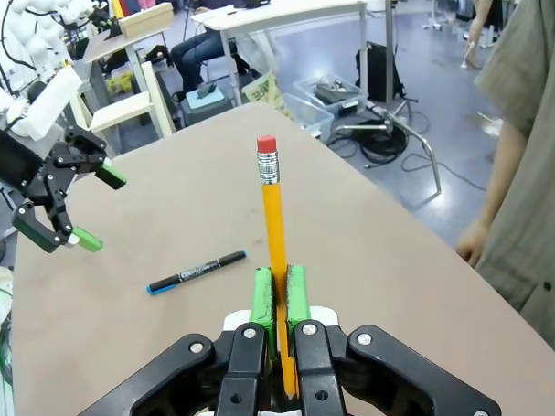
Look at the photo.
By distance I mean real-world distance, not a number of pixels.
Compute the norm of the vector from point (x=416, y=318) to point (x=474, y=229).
Roughly 31.8 centimetres
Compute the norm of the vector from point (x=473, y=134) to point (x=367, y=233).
Roughly 203.8 centimetres
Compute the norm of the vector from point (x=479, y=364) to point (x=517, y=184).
Roughly 27.4 centimetres
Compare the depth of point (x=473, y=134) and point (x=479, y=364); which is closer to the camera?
Point (x=479, y=364)
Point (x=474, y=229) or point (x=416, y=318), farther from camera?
Point (x=474, y=229)
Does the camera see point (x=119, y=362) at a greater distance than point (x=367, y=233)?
No
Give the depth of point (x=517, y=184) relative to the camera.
Roughly 39.1 centimetres
